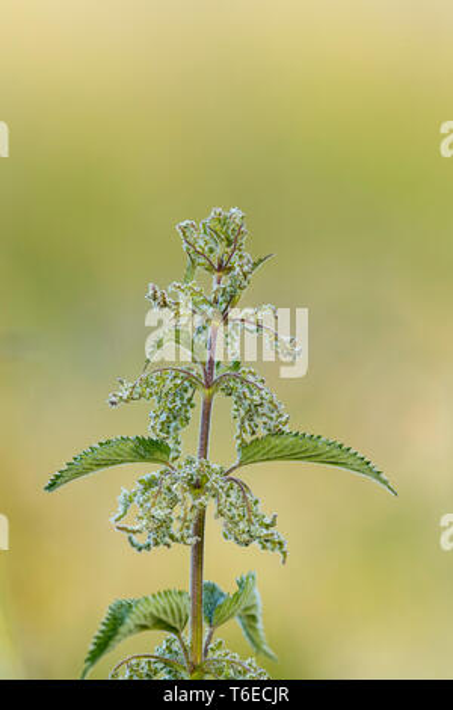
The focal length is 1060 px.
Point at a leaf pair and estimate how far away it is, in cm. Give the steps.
Pixel: (245, 458)
Edge pixels: (49, 482), (366, 458)
Span in the image = √((366 - 49)² + (482 - 458)²) = 318 px
Actual span ≈ 10.5 cm
Depth = focal length · actual span / span in the image = 1060 · 10.5 / 318 = 35.0 cm
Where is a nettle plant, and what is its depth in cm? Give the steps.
Pixel: (197, 476)
Edge pixels: (178, 676), (224, 213)
Span in the image = √((224 - 178)² + (676 - 213)²) = 465 px
Actual span ≈ 15.5 cm
Depth = focal length · actual span / span in the image = 1060 · 15.5 / 465 = 35.3 cm
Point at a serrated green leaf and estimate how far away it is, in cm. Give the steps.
Pixel: (310, 453)
Edge pixels: (245, 444), (394, 490)
Span in the image = √((394 - 245)² + (490 - 444)²) = 156 px
Actual span ≈ 5.2 cm
Depth = focal length · actual span / span in the image = 1060 · 5.2 / 156 = 35.3 cm
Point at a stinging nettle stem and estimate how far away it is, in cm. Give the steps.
Pixel: (200, 520)
Edge pixels: (194, 665), (212, 327)
Span in the image = √((212 - 194)² + (665 - 327)²) = 338 px
Actual span ≈ 11.2 cm
Depth = focal length · actual span / span in the image = 1060 · 11.2 / 338 = 35.1 cm
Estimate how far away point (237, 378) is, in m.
0.35
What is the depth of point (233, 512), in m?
0.34
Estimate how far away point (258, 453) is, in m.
0.36
